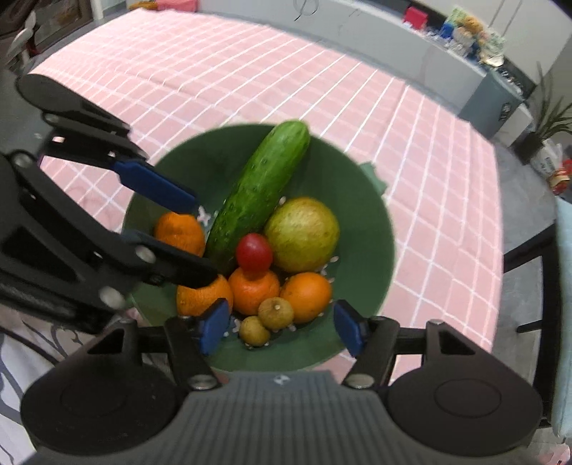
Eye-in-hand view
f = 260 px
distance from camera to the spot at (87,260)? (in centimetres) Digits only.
7.9
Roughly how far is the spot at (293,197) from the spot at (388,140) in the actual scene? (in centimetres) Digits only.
20.1
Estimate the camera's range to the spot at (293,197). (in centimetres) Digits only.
22.1
